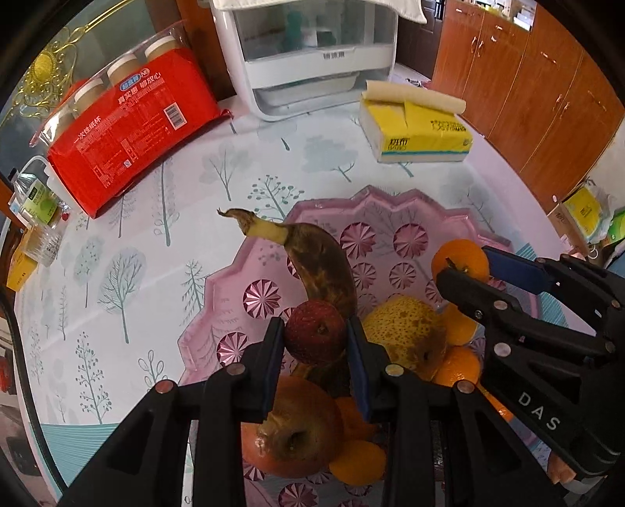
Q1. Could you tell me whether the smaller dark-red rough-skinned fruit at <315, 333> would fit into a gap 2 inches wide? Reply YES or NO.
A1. YES

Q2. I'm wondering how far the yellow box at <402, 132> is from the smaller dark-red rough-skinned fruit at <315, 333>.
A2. about 9.4 inches

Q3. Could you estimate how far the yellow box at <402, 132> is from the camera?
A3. about 8.9 inches

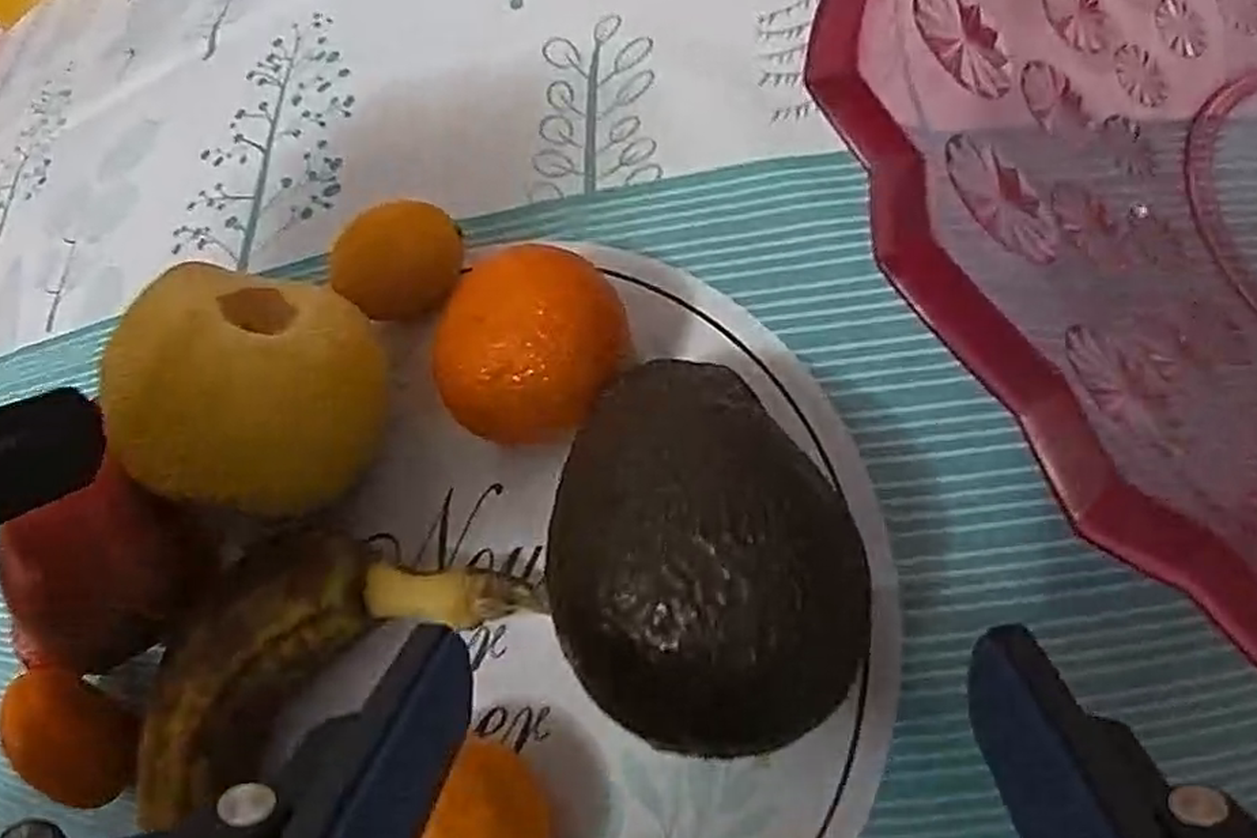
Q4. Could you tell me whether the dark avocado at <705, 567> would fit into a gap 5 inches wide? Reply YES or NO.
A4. YES

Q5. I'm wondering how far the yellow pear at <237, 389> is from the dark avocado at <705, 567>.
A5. about 4.2 inches

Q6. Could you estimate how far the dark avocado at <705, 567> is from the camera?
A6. about 5.0 inches

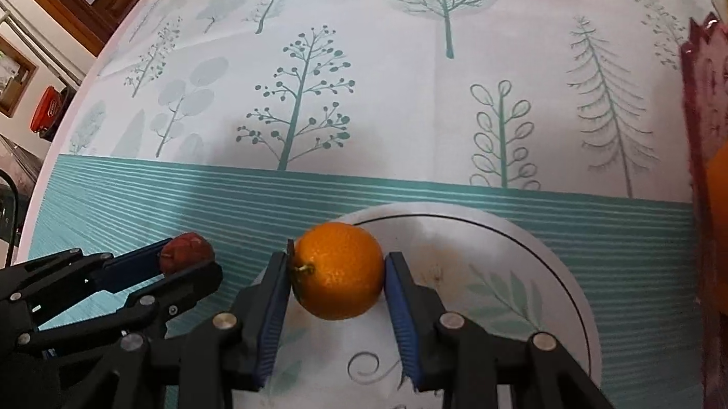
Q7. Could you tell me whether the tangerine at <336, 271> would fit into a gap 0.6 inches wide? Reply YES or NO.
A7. NO

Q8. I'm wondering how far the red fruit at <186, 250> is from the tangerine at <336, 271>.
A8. about 3.6 inches

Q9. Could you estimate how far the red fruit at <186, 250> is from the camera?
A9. about 5.9 inches

